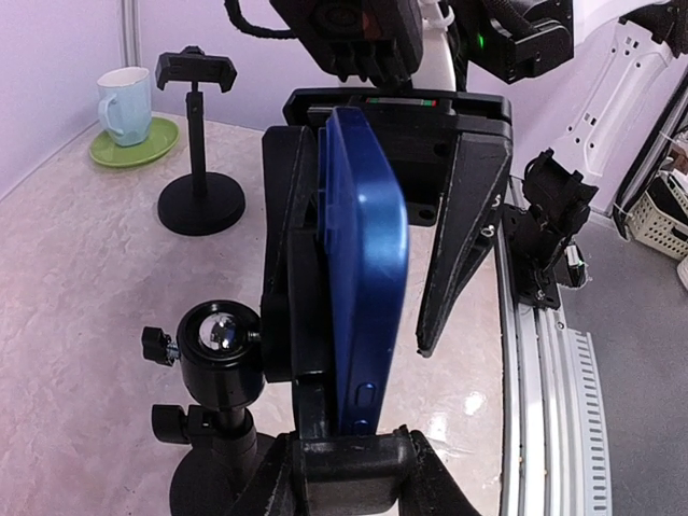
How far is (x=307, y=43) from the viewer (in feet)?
0.34

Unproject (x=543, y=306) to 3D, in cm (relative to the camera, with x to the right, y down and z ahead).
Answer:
(24.8, 6.0, 42.7)

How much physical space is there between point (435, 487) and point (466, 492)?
0.27 m

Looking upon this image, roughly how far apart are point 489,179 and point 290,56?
23.01 inches

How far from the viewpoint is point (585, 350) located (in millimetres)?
391

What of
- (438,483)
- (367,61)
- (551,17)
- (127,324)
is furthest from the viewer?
(127,324)

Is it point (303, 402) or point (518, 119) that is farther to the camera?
point (518, 119)

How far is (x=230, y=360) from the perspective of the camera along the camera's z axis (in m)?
0.11

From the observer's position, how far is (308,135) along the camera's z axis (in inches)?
5.90

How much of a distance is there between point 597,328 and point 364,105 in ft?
1.49

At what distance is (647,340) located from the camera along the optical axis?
1.378 ft

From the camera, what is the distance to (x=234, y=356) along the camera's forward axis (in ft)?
0.36

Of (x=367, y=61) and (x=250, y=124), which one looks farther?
(x=250, y=124)

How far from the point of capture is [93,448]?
0.24 metres

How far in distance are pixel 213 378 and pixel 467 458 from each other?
0.891ft

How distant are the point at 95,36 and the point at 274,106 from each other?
1.235ft

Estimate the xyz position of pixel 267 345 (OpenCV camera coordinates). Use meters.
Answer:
(-0.022, 0.025, 0.106)

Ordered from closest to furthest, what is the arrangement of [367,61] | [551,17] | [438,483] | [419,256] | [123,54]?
1. [438,483]
2. [367,61]
3. [551,17]
4. [419,256]
5. [123,54]

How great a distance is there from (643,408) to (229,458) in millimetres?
468

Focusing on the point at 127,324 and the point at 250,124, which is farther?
the point at 250,124

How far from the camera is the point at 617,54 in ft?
0.93

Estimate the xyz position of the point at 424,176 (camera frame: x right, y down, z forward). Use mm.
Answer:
(34, -34, 154)

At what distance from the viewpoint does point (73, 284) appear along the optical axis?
0.34m
